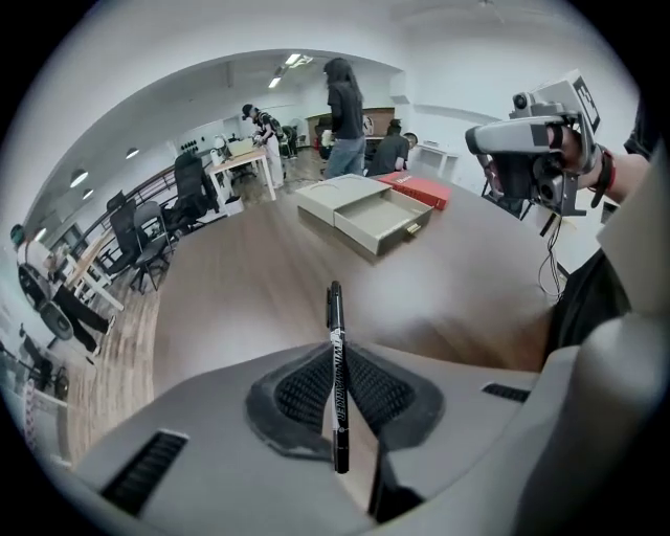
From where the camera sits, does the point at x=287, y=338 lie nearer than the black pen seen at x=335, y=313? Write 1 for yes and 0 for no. 0
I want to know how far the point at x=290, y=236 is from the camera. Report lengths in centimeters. 36.2
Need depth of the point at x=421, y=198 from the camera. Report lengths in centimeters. 45.4
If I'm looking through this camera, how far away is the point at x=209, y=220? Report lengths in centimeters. 184.3
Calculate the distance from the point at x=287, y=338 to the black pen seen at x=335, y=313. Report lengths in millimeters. 125
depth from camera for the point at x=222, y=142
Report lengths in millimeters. 1360
